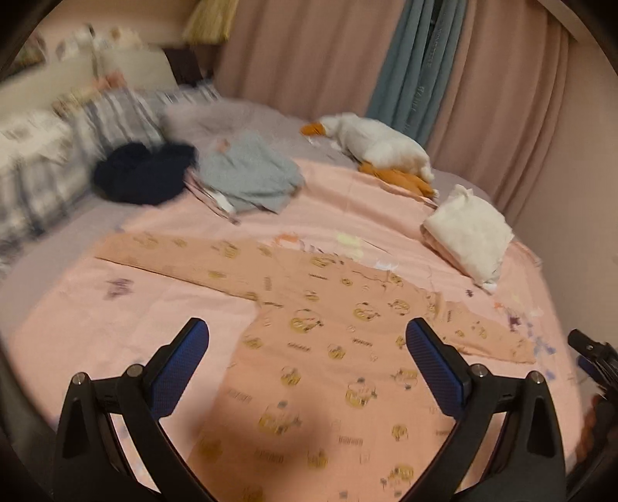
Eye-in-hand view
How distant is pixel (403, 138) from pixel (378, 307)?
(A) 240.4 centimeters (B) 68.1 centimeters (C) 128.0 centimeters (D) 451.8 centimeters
B
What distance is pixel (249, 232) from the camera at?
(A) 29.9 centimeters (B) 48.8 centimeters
B
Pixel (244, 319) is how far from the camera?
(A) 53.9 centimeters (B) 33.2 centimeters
B
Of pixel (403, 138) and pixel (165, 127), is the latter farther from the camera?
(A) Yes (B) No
B
